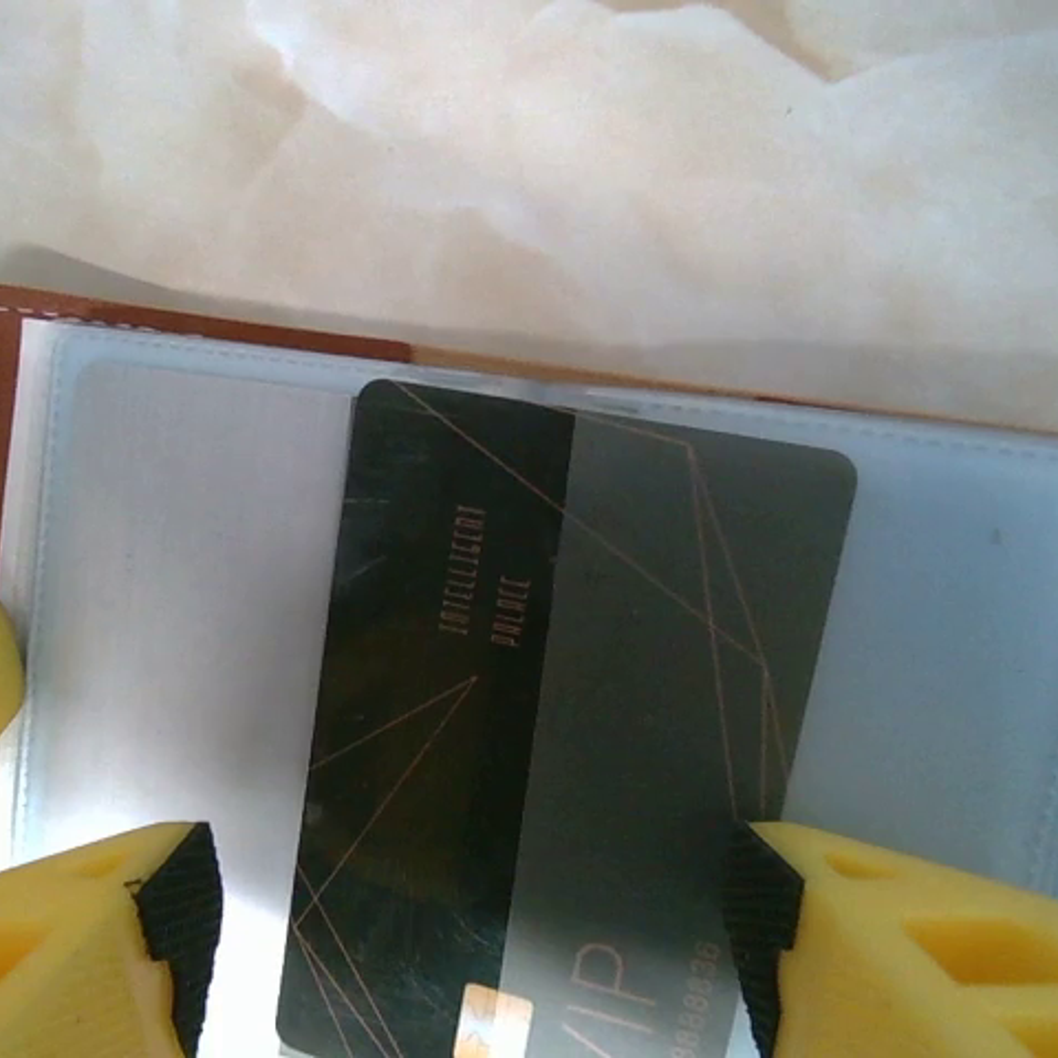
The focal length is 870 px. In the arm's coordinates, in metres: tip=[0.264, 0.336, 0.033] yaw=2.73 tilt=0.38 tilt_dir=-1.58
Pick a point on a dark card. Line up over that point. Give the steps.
Dark card: at (567, 728)
Spot straight below the gripper: (486, 831)
Error right in the image ≈ 0.010 m
Error up in the image ≈ 0.013 m
Image right, in the arm's axes = (cos(yaw), sin(yaw)) = (cos(2.73), sin(2.73)) = (-0.916, 0.400)
Image up, in the arm's axes = (-sin(yaw), cos(yaw)) = (-0.400, -0.916)
Move = error right × image right + error up × image up = 0.010 × (-0.916, 0.400) + 0.013 × (-0.400, -0.916) = (-0.014, -0.008) m
New position = tip + move = (0.264, 0.336) + (-0.014, -0.008) = (0.250, 0.328) m
Length of the move = √((-0.014)² + (-0.008)²) = 0.016 m
Lined up before the move (within 0.02 m)? 0.016 < 0.02, so yes
